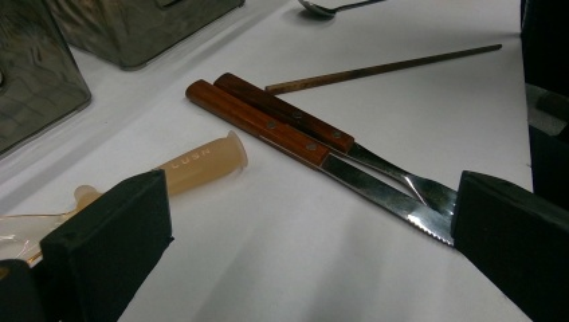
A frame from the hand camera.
The image puts the spot at pixel column 114, row 15 at a depth of 177 mm.
The spot at pixel column 11, row 129 has a depth from the camera of 149 mm.
The spot at pixel column 24, row 94 sits 147 mm from the camera.
